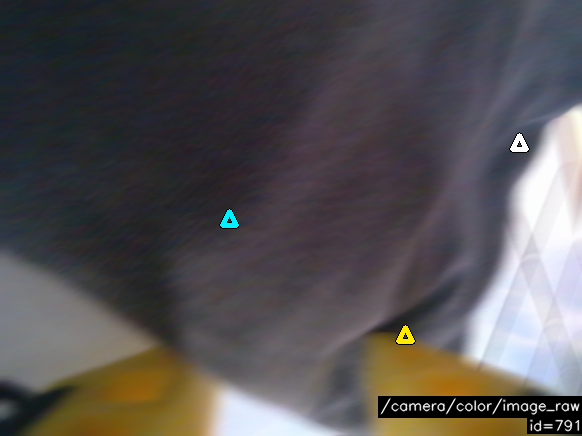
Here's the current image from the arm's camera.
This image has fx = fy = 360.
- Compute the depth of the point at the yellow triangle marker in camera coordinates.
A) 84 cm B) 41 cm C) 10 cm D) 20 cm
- C)
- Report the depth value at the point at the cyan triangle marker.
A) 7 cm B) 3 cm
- A)
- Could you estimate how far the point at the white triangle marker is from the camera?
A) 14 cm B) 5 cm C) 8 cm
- A)
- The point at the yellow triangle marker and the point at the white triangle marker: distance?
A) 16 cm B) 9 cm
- B)
